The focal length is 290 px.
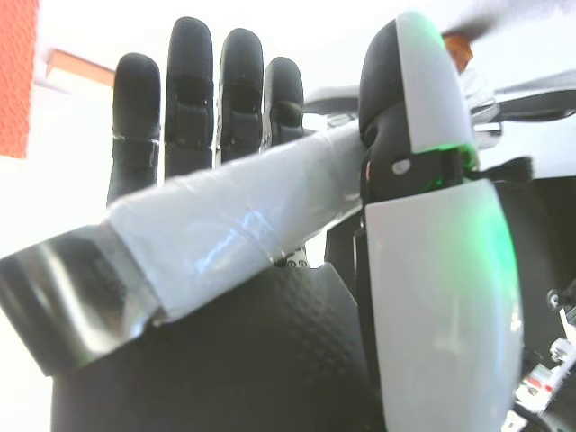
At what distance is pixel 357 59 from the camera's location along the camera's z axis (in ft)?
0.654

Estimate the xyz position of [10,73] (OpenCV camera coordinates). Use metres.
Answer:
(-0.113, -0.064, 0.108)

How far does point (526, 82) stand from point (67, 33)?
0.334m

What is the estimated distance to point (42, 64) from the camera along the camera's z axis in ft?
0.680

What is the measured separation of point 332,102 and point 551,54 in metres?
0.158

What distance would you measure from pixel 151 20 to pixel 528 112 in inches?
11.05

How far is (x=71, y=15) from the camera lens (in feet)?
0.533

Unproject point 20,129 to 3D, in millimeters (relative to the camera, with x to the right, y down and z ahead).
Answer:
(-113, -43, 113)

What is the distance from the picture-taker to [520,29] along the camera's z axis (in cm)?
16.2

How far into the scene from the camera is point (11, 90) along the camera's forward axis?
0.355ft

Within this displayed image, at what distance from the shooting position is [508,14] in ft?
0.499

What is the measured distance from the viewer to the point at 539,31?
0.533 ft

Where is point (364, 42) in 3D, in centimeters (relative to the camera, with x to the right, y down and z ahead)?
(4.8, -12.3, 18.2)

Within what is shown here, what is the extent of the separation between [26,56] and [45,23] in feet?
0.302

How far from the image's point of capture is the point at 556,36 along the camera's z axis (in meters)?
0.164

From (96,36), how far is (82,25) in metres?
0.010

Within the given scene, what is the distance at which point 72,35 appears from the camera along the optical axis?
17.9 centimetres
